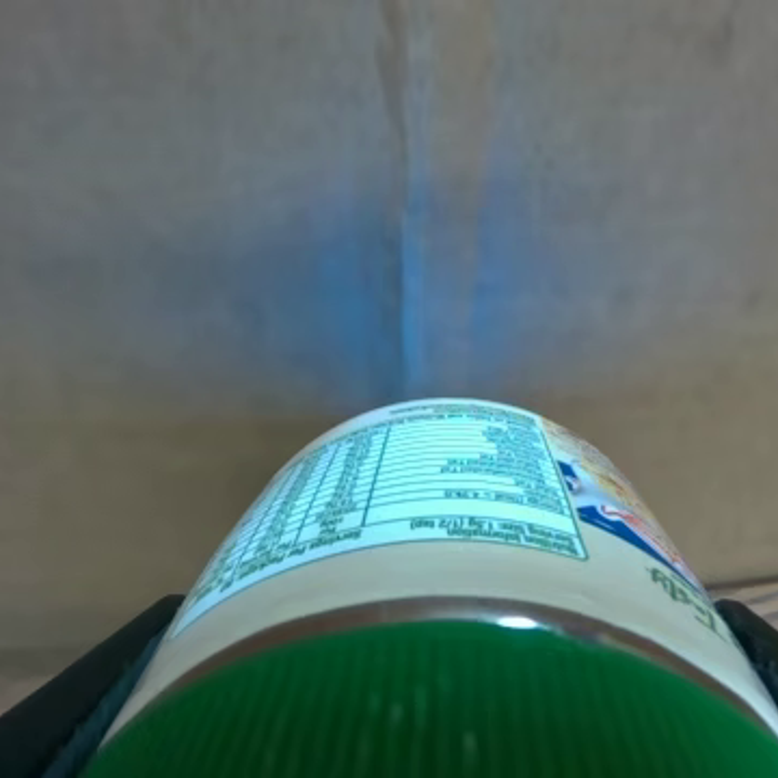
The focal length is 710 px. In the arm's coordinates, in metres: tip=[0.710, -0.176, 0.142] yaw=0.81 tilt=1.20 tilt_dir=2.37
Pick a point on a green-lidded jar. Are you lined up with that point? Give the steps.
Green-lidded jar: pixel (450, 623)
Spot straight below the gripper: (437, 639)
Gap right in the image ~ 0.000 m
Gap up in the image ~ -0.015 m, ignoring height (the point only appears above the landing spot because of the viewpoint)
Image right, in the arm's axes = (cos(yaw), sin(yaw)) = (cos(0.81), sin(0.81)) = (0.689, 0.724)
Image up, in the arm's axes = (-sin(yaw), cos(yaw)) = (-0.724, 0.689)
Move = gap right * image right + gap up * image up = 0.000 * (0.689, 0.724) + (-0.015) * (-0.724, 0.689) = (0.011, -0.010) m
New position = tip + move = (0.710, -0.176) + (0.011, -0.010) = (0.721, -0.186) m
Distance to move = sqrt(0.011**2 + (-0.010)**2) = 0.015 m
Lined up (within 0.02 m)? 0.015 < 0.02, so yes
